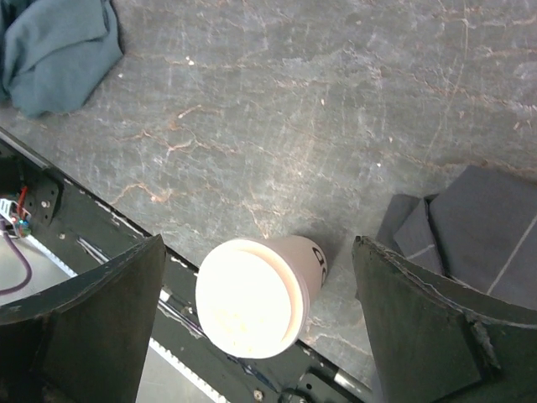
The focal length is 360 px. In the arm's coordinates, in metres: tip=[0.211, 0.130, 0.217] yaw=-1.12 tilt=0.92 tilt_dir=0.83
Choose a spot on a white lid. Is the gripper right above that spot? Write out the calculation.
White lid: pixel (244, 311)
Where the gripper would land: (359, 210)
Offset right in the picture ≈ -0.060 m
Offset up in the picture ≈ -0.068 m
Picture right, in the arm's axes = (cos(yaw), sin(yaw)) = (cos(-1.12), sin(-1.12)) = (0.436, -0.900)
Picture up, in the arm's axes = (-sin(yaw), cos(yaw)) = (0.900, 0.436)
Move = offset right × picture right + offset up × picture up = -0.060 × (0.436, -0.900) + (-0.068) × (0.900, 0.436) = (-0.087, 0.024) m
New position = tip + move = (0.211, 0.130) + (-0.087, 0.024) = (0.124, 0.154) m
Distance to move = √((-0.087)² + 0.024²) = 0.090 m
Lined up (within 0.02 m)? 0.090 ≥ 0.02, so no
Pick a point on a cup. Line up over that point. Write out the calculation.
Cup: pixel (262, 274)
Where the gripper would land: (359, 210)
Offset right in the picture ≈ -0.043 m
Offset up in the picture ≈ -0.039 m
Picture right, in the arm's axes = (cos(yaw), sin(yaw)) = (cos(-1.12), sin(-1.12)) = (0.436, -0.900)
Picture up, in the arm's axes = (-sin(yaw), cos(yaw)) = (0.900, 0.436)
Move = offset right × picture right + offset up × picture up = -0.043 × (0.436, -0.900) + (-0.039) × (0.900, 0.436) = (-0.054, 0.022) m
New position = tip + move = (0.211, 0.130) + (-0.054, 0.022) = (0.157, 0.152) m
Distance to move = √((-0.054)² + 0.022²) = 0.058 m
Lined up already (within 0.02 m)? 0.058 ≥ 0.02, so no
